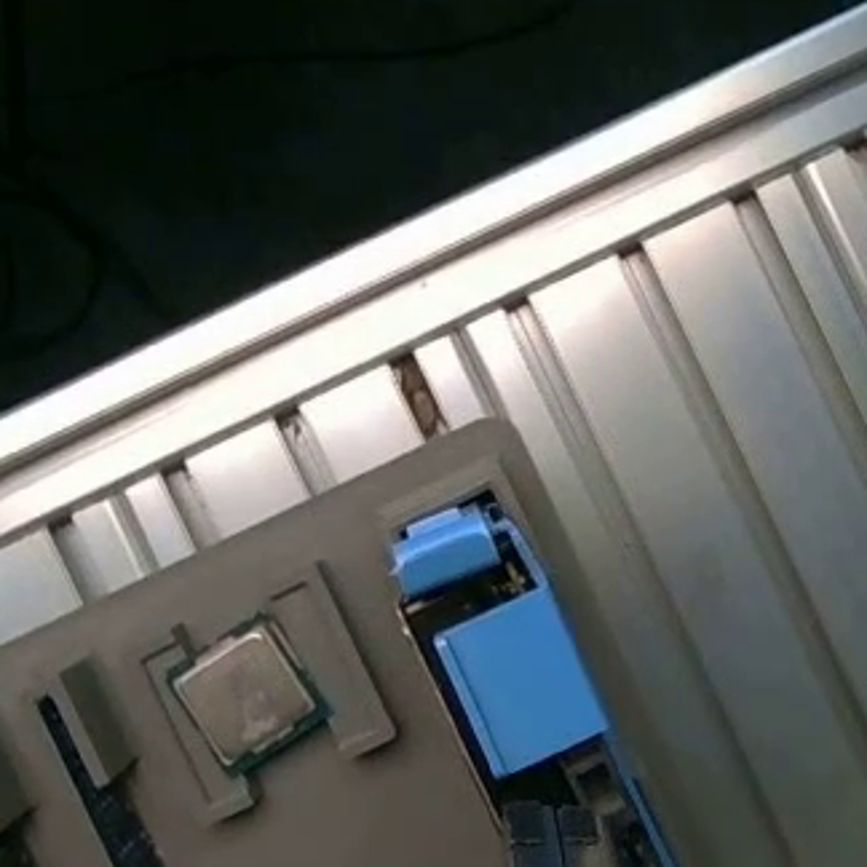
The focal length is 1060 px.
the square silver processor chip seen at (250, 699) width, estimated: 1.4in
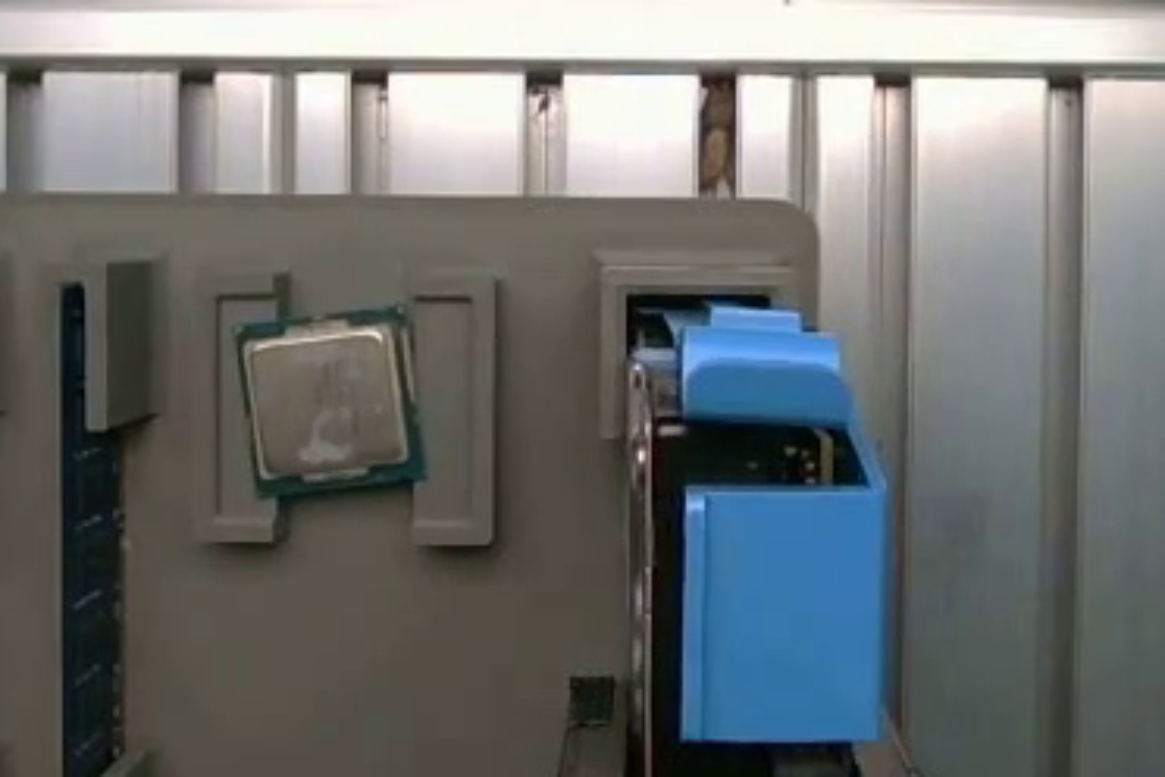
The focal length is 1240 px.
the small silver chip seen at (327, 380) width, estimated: 1.4in
